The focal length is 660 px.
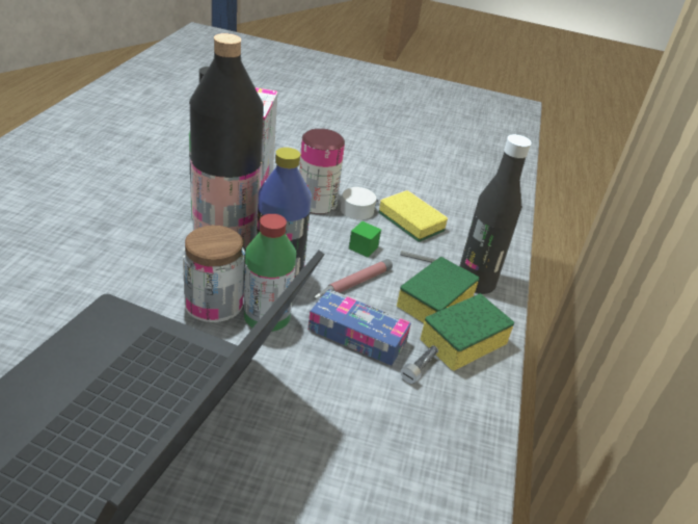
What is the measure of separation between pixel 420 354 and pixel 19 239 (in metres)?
0.56

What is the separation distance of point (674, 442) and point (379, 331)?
42.5 cm

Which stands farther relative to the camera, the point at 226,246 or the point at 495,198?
the point at 495,198

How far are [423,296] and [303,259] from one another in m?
0.17

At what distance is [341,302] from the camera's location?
2.751 feet

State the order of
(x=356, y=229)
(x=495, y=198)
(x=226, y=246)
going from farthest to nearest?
(x=356, y=229)
(x=495, y=198)
(x=226, y=246)

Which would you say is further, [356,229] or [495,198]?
[356,229]

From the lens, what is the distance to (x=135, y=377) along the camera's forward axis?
0.73 meters

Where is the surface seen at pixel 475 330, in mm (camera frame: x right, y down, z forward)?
(158, 85, 816)

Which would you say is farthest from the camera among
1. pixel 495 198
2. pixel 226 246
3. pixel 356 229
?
pixel 356 229

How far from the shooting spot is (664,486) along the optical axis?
0.85 metres

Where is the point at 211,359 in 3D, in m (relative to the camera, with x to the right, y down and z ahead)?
(-0.158, 0.112, 0.763)

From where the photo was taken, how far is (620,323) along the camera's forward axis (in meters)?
1.23

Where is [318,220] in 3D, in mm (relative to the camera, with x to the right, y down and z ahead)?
(-48, -65, 1037)

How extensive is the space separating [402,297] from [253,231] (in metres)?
0.22

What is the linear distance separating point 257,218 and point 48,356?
30.2cm

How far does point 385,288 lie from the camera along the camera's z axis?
3.031 ft

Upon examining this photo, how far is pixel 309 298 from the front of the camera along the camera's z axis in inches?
34.91

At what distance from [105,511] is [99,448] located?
240 mm

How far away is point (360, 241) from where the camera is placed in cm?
96.7

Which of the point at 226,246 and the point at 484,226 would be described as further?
the point at 484,226

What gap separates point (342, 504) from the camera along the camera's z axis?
0.65 meters

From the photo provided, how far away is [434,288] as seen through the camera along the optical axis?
2.879 ft
